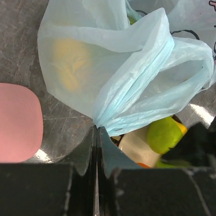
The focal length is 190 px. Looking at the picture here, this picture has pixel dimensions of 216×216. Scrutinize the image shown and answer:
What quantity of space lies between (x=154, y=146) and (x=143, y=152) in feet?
0.154

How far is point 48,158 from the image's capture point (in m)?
0.368

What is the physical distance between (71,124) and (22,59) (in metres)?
0.154

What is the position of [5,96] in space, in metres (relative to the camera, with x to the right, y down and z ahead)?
(-0.172, -0.019, 0.306)

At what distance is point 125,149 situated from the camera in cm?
41.8

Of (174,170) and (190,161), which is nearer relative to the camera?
(174,170)

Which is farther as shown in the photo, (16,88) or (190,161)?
(16,88)

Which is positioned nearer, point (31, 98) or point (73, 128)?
point (31, 98)

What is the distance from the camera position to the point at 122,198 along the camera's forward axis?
3.2 centimetres

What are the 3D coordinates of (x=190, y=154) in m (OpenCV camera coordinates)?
(0.102, 0.058, 0.239)

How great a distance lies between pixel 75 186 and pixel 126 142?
15.13 inches

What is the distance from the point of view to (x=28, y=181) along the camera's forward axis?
0.031 metres

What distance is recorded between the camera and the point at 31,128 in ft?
1.029

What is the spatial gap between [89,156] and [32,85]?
0.986 feet

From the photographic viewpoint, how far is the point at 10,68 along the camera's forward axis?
333 mm

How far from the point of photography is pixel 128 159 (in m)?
0.085

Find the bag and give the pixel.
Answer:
(125, 72)

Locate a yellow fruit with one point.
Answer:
[70,62]

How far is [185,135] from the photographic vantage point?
269 mm
